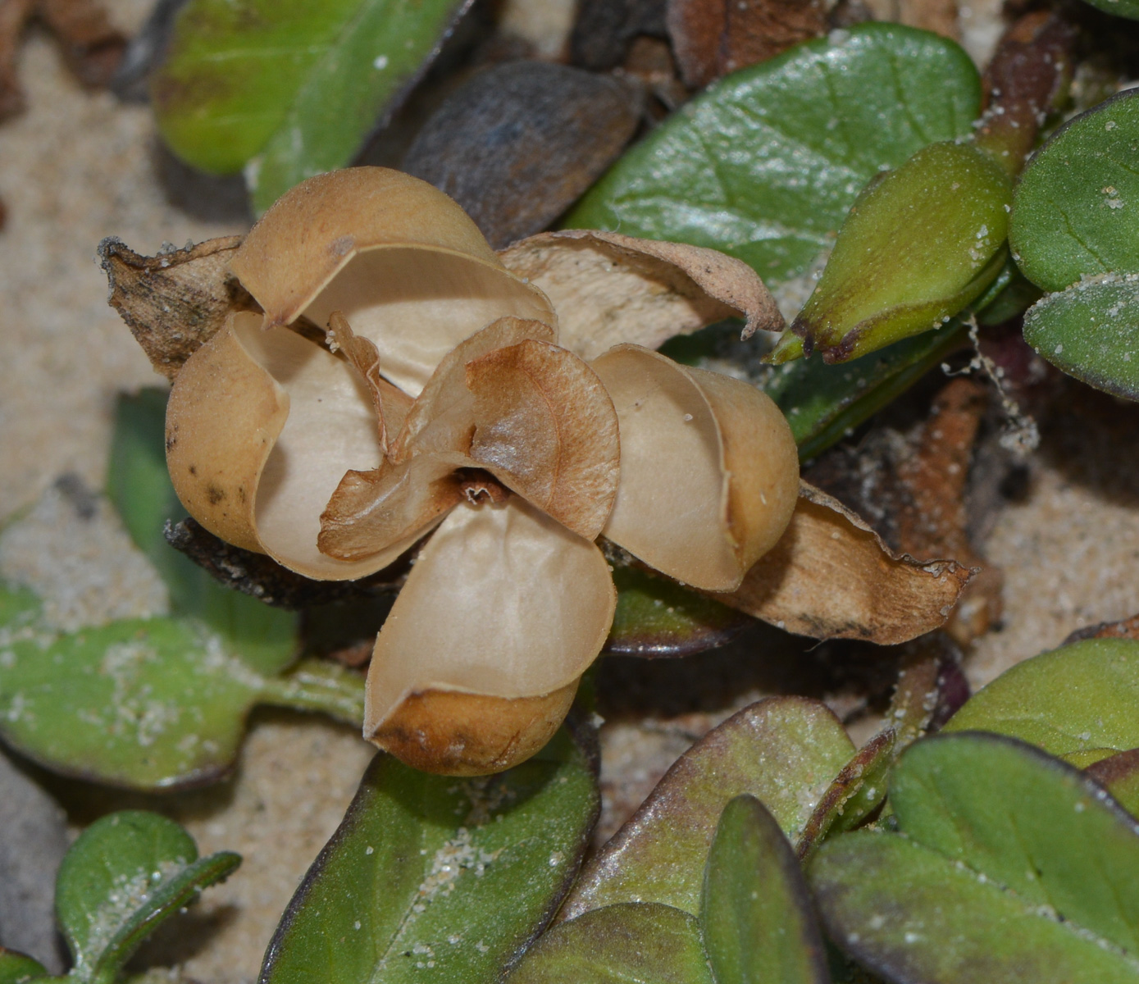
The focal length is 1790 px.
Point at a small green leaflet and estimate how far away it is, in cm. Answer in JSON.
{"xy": [788, 146], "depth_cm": 7.9}
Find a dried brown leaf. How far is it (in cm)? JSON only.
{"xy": [635, 289], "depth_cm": 7.0}
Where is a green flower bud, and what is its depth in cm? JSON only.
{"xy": [909, 254], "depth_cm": 6.8}
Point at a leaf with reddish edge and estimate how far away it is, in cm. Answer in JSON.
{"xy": [703, 790], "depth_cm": 6.9}
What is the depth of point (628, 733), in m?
0.082
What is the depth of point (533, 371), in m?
0.065
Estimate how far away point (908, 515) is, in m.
0.078
